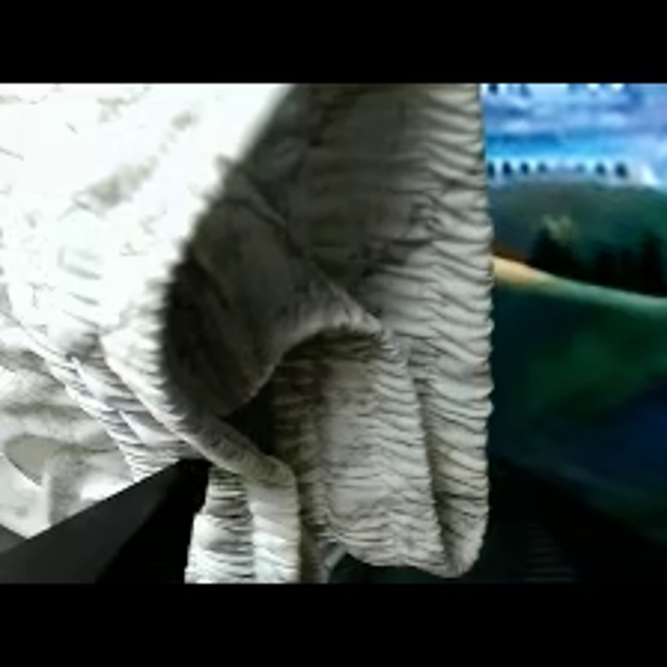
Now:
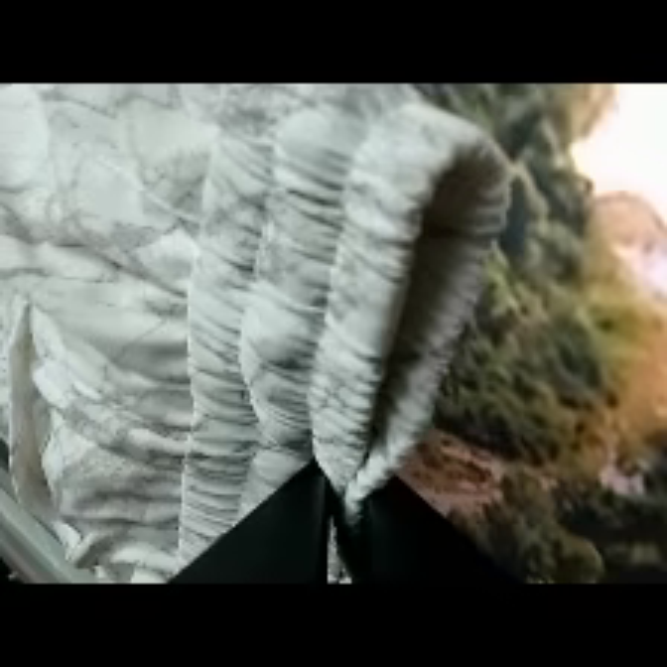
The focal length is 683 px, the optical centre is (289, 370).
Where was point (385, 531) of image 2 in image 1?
on the gripper
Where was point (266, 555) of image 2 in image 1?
on the gripper
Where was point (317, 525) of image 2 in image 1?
on the gripper
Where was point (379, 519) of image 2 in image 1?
on the gripper
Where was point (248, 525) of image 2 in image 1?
on the gripper
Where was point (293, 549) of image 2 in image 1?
on the gripper
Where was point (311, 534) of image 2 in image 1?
on the gripper
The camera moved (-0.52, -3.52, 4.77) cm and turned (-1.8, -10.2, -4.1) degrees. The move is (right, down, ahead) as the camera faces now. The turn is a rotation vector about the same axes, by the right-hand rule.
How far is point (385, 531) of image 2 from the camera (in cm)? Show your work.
Match in image 1: it moves with the camera, so can't triangulate
Estimated depth ≈ 12.5 cm
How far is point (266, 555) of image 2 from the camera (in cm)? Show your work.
Match in image 1: it moves with the camera, so can't triangulate
Estimated depth ≈ 11.1 cm
